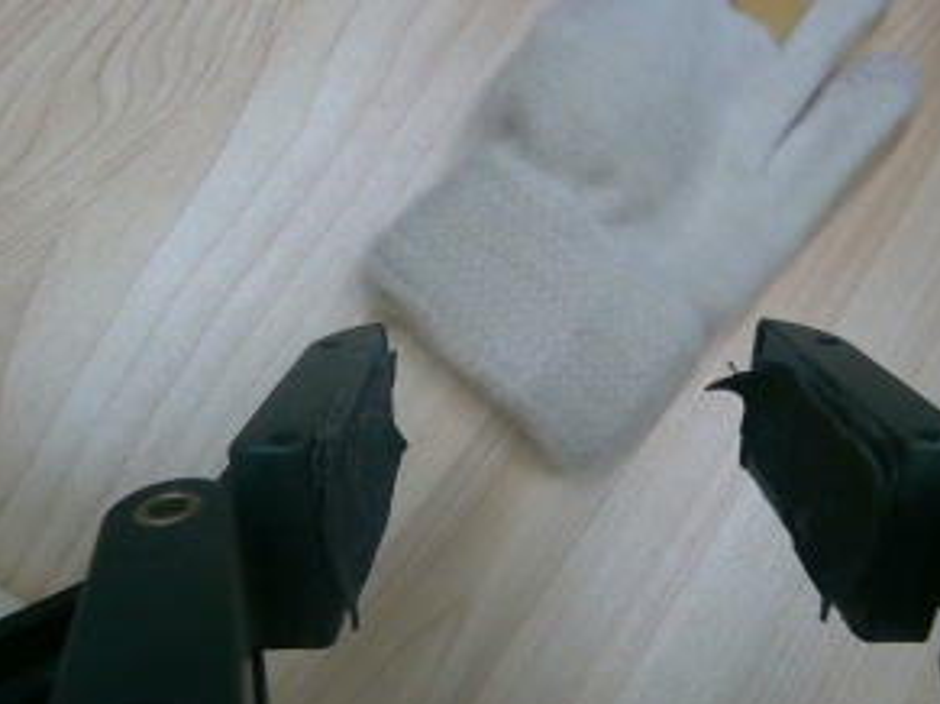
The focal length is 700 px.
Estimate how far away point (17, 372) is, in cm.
16.1
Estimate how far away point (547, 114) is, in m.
0.164
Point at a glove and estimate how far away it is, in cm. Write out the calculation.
Position in the image: (605, 234)
Edge pixels: (514, 59), (771, 275)
Apparent size = √((771 - 514)² + (275 - 59)²) = 336 px
Actual size ≈ 8.8 cm
Depth = focal length × actual size / apparent size = 700 × 8.8 / 336 = 18.3 cm
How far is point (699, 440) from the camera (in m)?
0.178
